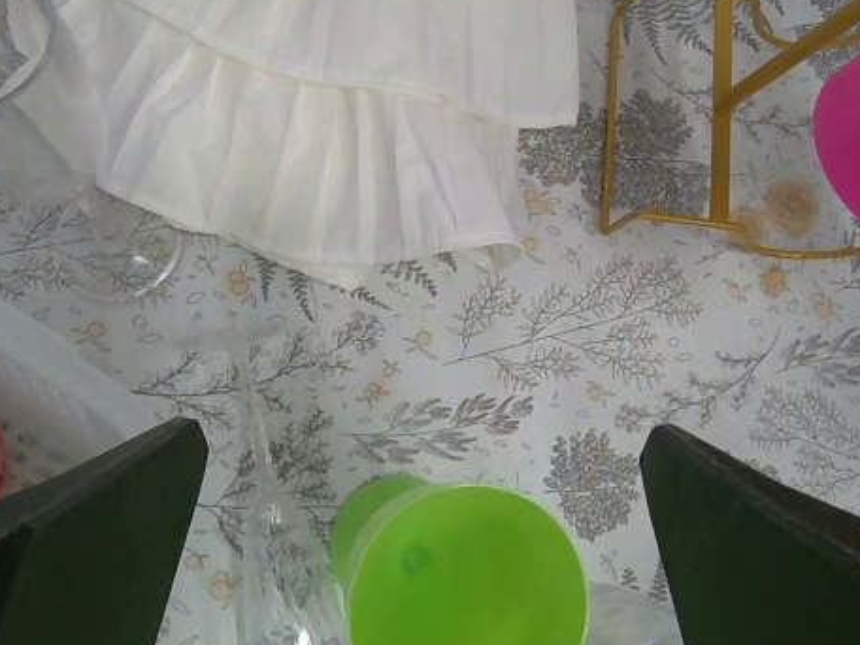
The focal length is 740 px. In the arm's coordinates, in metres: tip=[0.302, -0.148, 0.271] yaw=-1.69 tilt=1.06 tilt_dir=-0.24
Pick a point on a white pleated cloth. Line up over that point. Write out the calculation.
White pleated cloth: at (321, 57)
Spot straight below the gripper: (322, 459)
Offset right in the picture ≈ -0.010 m
Offset up in the picture ≈ 0.207 m
Picture right, in the arm's axes = (cos(yaw), sin(yaw)) = (cos(-1.69), sin(-1.69)) = (-0.119, -0.993)
Picture up, in the arm's axes = (-sin(yaw), cos(yaw)) = (0.993, -0.119)
Move = offset right × picture right + offset up × picture up = -0.010 × (-0.119, -0.993) + 0.207 × (0.993, -0.119) = (0.207, -0.015) m
New position = tip + move = (0.302, -0.148) + (0.207, -0.015) = (0.509, -0.163) m
Distance to move = √(0.207² + (-0.015)²) = 0.208 m
Lined up to begin with (within 0.02 m)? 0.208 ≥ 0.02, so no
